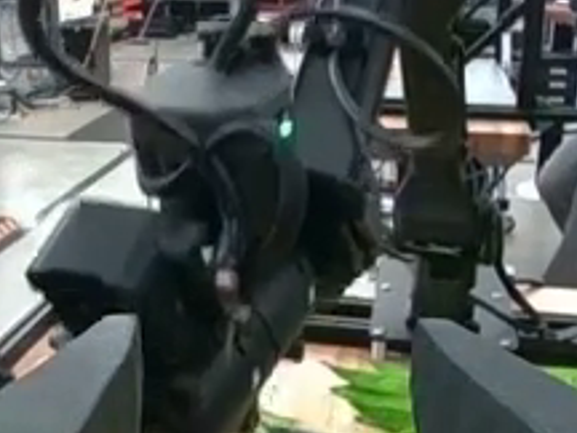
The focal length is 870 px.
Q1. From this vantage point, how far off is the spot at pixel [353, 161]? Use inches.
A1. roughly 13.3 inches

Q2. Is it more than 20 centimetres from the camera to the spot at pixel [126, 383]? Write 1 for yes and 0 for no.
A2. 0

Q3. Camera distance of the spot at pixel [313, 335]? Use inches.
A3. roughly 31.4 inches

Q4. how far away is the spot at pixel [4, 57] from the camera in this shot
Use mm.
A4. roughly 5686 millimetres

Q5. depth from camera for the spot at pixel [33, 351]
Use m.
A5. roughly 0.755 metres

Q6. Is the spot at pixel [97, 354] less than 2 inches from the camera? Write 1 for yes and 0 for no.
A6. 0

